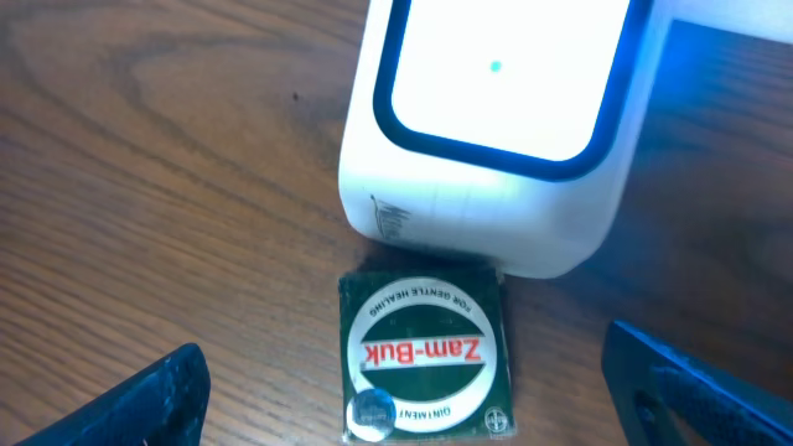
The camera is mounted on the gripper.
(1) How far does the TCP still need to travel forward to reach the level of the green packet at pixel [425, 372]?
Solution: About 3.8 centimetres.
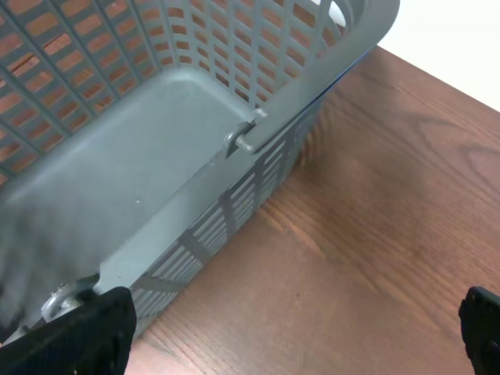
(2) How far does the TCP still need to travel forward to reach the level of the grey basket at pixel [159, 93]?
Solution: About 39.8 centimetres.
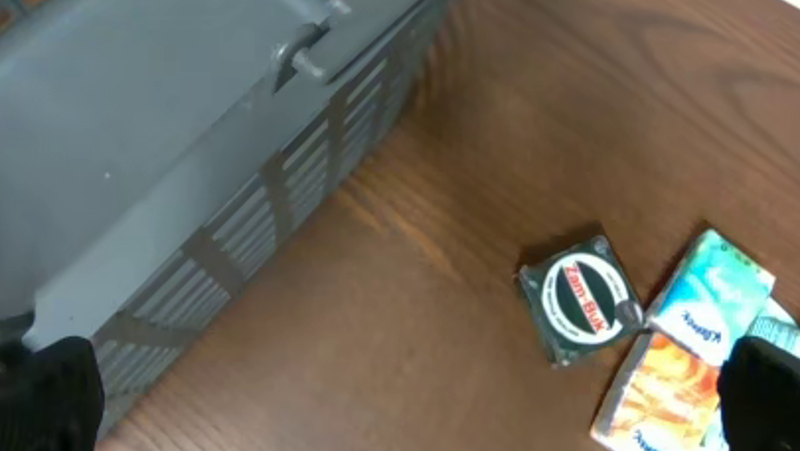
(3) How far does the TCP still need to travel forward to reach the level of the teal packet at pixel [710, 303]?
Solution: About 24.5 centimetres.
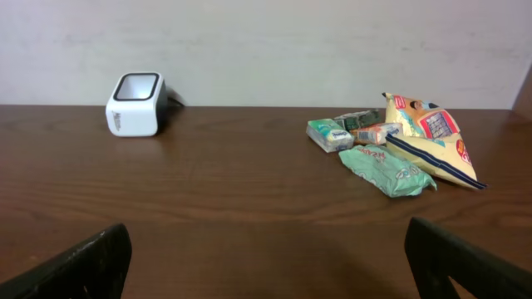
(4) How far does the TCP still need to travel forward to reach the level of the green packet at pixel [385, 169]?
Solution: About 24.1 centimetres.
